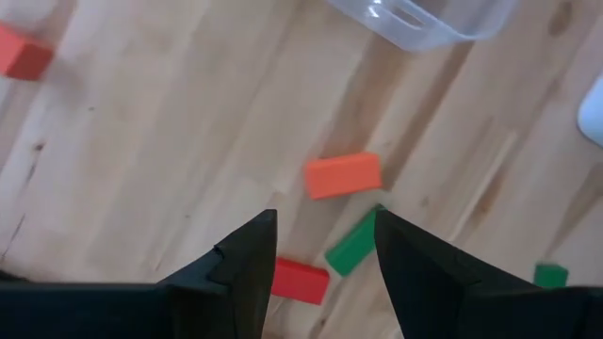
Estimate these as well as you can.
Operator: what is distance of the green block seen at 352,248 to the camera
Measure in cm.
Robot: Depth: 28.8 centimeters.
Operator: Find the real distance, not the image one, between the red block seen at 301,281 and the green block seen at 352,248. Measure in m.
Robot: The distance is about 0.058 meters.
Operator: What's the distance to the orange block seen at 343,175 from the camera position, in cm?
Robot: That's 26.2 centimeters.
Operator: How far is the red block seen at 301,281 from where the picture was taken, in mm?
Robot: I'd estimate 289 millimeters.
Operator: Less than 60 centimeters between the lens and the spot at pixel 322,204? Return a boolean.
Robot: True
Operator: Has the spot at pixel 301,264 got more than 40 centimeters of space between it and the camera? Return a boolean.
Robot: False
